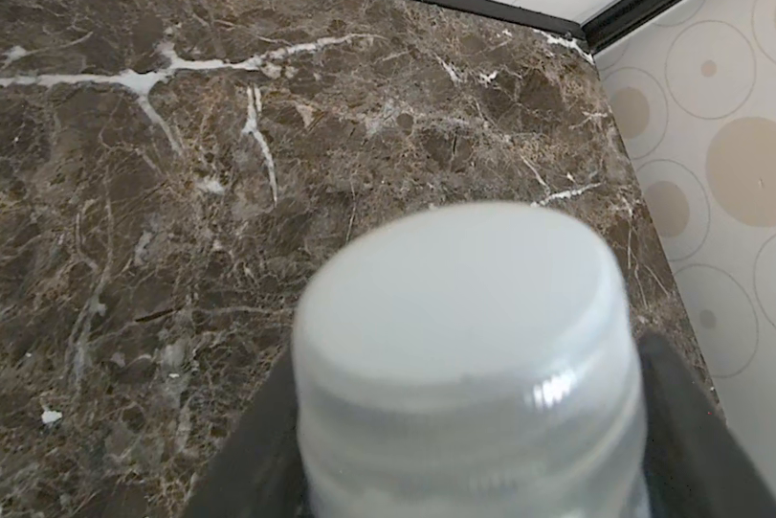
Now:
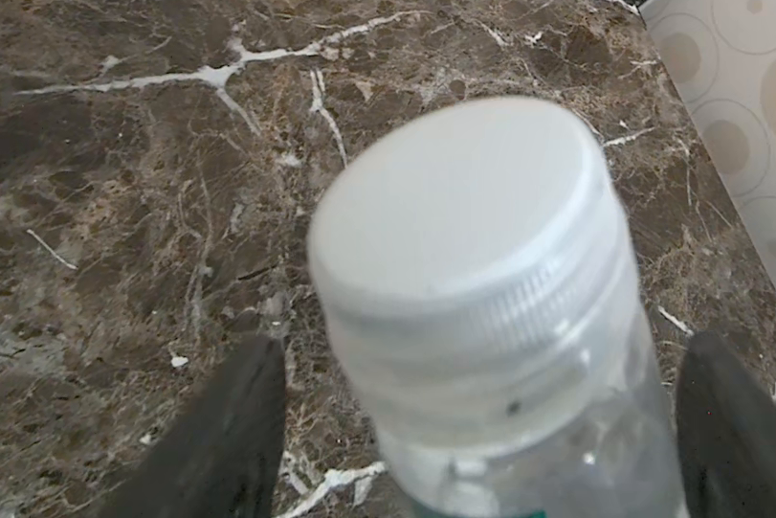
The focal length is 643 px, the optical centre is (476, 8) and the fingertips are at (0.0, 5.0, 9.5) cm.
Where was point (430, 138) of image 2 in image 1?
[443, 228]
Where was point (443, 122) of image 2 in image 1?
[458, 213]
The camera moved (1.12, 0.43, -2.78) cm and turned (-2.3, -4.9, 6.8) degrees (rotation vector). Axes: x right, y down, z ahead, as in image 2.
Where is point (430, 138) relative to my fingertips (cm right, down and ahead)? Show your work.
Same point in image 1: (443, 228)
Lens distortion: small
Corrected for the turn = (443, 228) rotated by (2.3, 4.9, -6.8) degrees = (522, 199)
Disparity in x = 522 - 430 = 92 px
Pixels from centre = 522 - 476 = 46 px
Depth = (focal length * move right - pixels from centre * move ahead) / disparity = (643 * 1.12 - 46 * (-2.78)) / 92 = (720.16 - (-127.88)) / 92 = 848.04 / 92 = 9.2 cm
Right of the camera ~ -0.7 cm
Down from the camera ~ 1.7 cm
From the fingertips = (right, down, depth) - fingertips = (-0.7, 1.7, 9.2) - (0.0, 5.0, 9.5) = (-0.7, -3.3, -0.3) cm
Is that point where the fingertips would close? no
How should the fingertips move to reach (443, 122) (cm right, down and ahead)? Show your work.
Same point in image 1: (458, 213)
Lens distortion: small
Corrected for the turn = (458, 213) rotated by (2.3, 4.9, -6.8) degrees = (535, 183)
Disparity in x = 535 - 443 = 92 px
Pixels from centre = 535 - 476 = 59 px
Depth = (focal length * move right - pixels from centre * move ahead) / disparity = (643 * 1.12 - 59 * (-2.78)) / 92 = (720.16 - (-164.02)) / 92 = 884.18 / 92 = 9.6 cm
Right of the camera = (x - centre x) * depth / focal length = (443 - 476) * 9.6 / 643 = -0.5 cm
Down from the camera = (y - centre y) * depth / focal length = (122 - 8) * 9.6 / 643 = 1.7 cm
From the fingertips = (right, down, depth) - fingertips = (-0.5, 1.7, 9.6) - (0.0, 5.0, 9.5) = (-0.5, -3.3, 0.1) cm
Is that point where the fingertips would close? no
